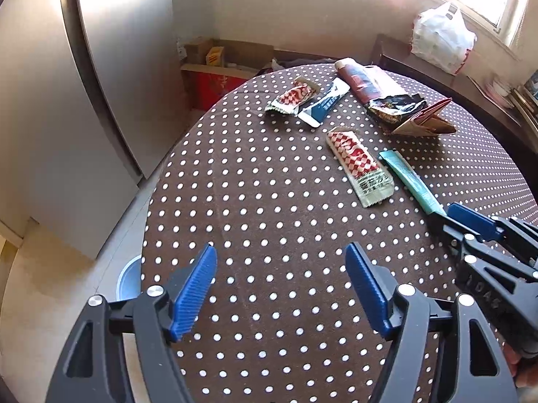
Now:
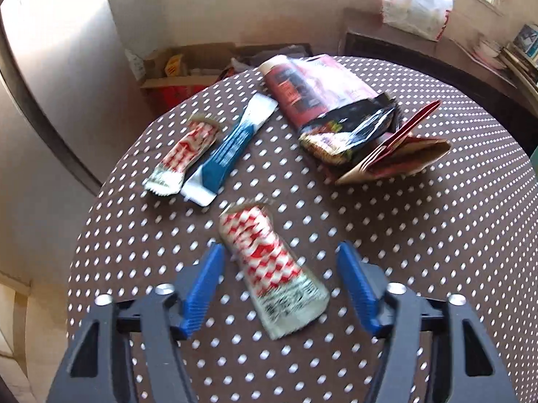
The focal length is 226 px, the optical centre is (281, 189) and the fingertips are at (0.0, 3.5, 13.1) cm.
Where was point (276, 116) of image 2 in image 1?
[349, 94]
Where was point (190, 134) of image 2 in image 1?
[298, 87]
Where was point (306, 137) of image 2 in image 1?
[373, 107]
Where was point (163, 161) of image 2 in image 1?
[279, 97]
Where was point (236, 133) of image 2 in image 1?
[330, 95]
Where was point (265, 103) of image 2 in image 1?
[343, 84]
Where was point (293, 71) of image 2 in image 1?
[360, 70]
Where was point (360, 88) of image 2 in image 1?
[401, 90]
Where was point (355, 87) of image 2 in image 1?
[398, 89]
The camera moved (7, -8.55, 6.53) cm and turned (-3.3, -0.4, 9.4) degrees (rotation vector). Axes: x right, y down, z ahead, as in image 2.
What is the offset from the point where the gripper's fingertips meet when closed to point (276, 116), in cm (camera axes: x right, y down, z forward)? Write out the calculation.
In image 1: (349, 94)
Lens distortion: too large to triangulate
Estimated depth ~ 18.4 cm
Right of the camera ~ -0.4 cm
Down from the camera ~ -6.2 cm
Offset = (right, down, depth) - fingertips = (-0.4, -6.2, 18.4) - (0.0, 3.5, 13.1) = (-0.4, -9.7, 5.3) cm
Is that point where the fingertips would close? no
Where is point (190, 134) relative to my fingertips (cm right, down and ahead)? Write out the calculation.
In image 1: (298, 87)
Lens distortion: too large to triangulate
Estimated depth ~ 15.8 cm
Right of the camera ~ -6.9 cm
Down from the camera ~ -4.2 cm
Offset = (right, down, depth) - fingertips = (-6.9, -4.2, 15.8) - (0.0, 3.5, 13.1) = (-6.9, -7.7, 2.7) cm
Is that point where the fingertips would close? no
